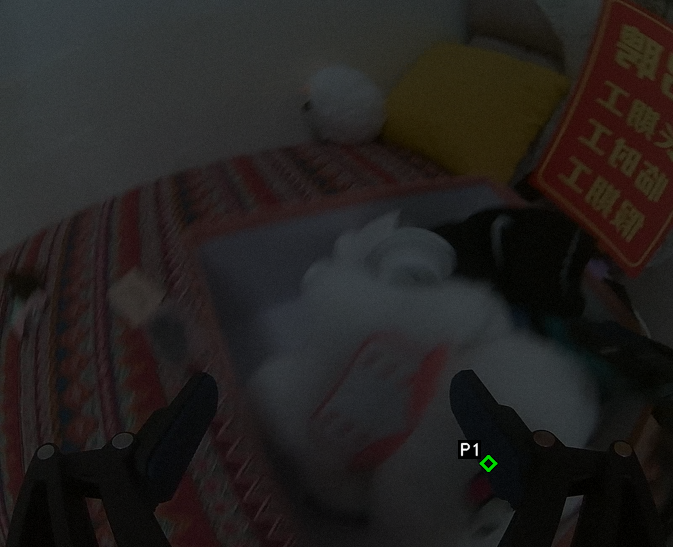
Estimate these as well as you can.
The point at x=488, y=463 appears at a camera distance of 5.9 centimeters.
